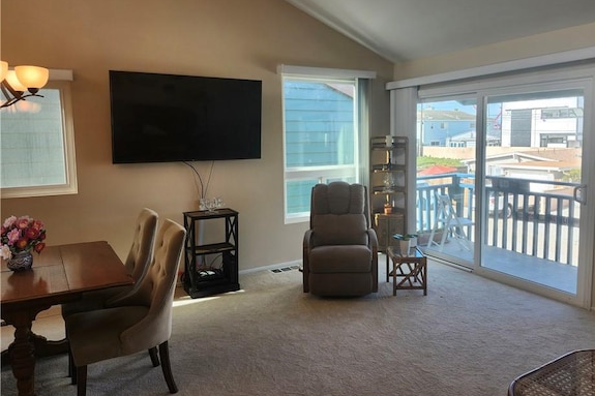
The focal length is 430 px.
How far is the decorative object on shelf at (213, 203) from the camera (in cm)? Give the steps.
Opposite edges: (198, 204), (224, 203)
True size ~ 26.2 cm
Size in pixels = sqrt((224 - 198)**2 + (204 - 203)**2) = 26 px
Distance from the camera = focal length * true size / size in pixels = 430 * 26.2 / 26 = 433.3 cm
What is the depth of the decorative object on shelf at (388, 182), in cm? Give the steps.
Opposite edges: (389, 171), (389, 192)
True size ~ 27.0 cm
Size in pixels = 192 - 171 = 21 px
Distance from the camera = focal length * true size / size in pixels = 430 * 27.0 / 21 = 552.9 cm
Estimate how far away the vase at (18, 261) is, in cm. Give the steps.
Opposite edges: (7, 262), (33, 262)
True size ~ 14.7 cm
Size in pixels = 33 - 7 = 26 px
Distance from the camera = focal length * true size / size in pixels = 430 * 14.7 / 26 = 243.1 cm
